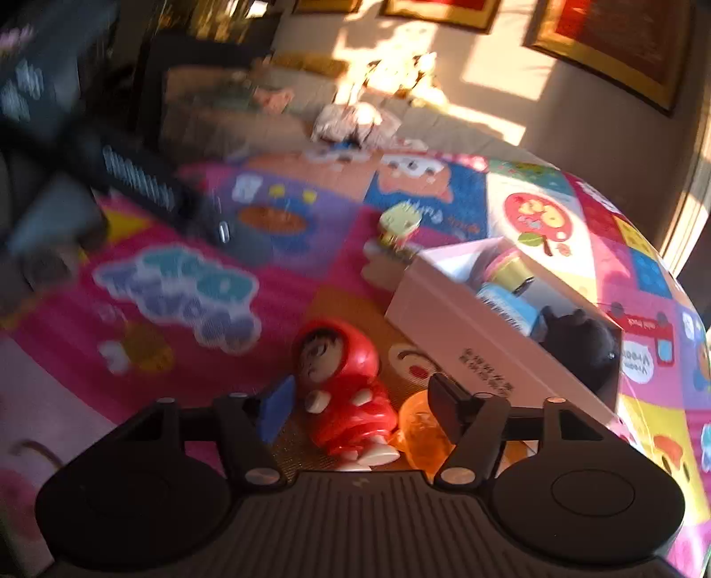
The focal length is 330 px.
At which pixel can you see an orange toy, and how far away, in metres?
(420, 423), 0.185 metres

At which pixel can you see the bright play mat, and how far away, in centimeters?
(178, 294), 22.9 centimeters

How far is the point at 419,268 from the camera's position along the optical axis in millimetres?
252

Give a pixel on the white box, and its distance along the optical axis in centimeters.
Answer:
(485, 351), 22.5 centimeters

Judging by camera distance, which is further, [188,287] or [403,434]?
[188,287]

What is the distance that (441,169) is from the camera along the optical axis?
53.5 centimetres

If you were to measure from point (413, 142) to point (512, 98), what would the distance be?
0.591 metres

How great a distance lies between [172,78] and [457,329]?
220.8cm

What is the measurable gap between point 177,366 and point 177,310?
5.3 centimetres

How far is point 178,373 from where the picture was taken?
0.177 metres

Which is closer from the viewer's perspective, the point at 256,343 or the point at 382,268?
the point at 256,343

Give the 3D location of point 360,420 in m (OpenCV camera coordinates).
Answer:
(0.000, 0.056, 0.147)

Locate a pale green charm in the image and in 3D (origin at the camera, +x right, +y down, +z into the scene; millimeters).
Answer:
(398, 222), at (49, -97, 411)

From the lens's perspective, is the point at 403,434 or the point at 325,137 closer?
the point at 403,434

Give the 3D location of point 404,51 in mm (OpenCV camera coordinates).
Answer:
(239, -1347, 1419)

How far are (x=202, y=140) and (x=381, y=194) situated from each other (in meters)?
1.240

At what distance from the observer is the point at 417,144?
3.676ft

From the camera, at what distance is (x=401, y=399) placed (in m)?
0.220

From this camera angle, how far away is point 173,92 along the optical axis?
148.8 cm

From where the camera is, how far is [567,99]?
102.0 centimetres

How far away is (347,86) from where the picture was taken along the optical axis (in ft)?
4.836

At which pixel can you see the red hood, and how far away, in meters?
[342,391], 0.157 meters
